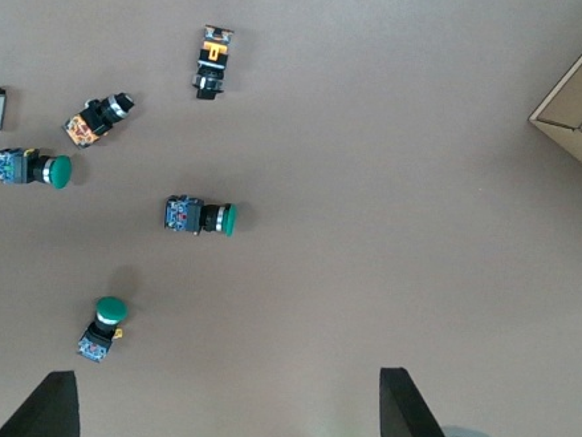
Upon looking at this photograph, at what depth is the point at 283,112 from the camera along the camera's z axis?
57.3 centimetres

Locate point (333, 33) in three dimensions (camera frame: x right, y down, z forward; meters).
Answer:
(0.045, -0.200, 0.548)

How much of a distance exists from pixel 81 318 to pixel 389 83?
0.47 meters

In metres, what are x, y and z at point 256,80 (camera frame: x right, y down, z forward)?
(-0.039, -0.153, 0.560)

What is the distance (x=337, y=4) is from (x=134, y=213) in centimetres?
33.0

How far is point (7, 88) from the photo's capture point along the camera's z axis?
550mm

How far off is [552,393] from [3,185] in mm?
747

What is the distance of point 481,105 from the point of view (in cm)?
58.0

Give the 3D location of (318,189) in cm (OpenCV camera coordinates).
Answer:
(3.2, -3.5, 60.4)

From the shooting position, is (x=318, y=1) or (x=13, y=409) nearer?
(x=318, y=1)

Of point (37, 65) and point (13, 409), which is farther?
point (13, 409)

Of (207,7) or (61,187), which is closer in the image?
(207,7)

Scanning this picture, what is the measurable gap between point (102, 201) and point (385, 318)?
37.7 centimetres

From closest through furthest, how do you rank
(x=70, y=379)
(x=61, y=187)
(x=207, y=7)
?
(x=70, y=379)
(x=207, y=7)
(x=61, y=187)

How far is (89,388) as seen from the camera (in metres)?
0.68

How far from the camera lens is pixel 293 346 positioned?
67.1 cm

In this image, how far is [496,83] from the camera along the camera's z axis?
572mm

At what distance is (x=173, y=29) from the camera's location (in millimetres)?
538

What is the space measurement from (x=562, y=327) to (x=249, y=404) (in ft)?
1.37

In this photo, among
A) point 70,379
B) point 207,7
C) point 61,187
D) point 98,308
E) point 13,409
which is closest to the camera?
point 70,379

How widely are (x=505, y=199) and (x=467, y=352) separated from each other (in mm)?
207

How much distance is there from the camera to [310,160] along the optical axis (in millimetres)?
592

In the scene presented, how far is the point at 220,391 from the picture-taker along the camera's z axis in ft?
2.26
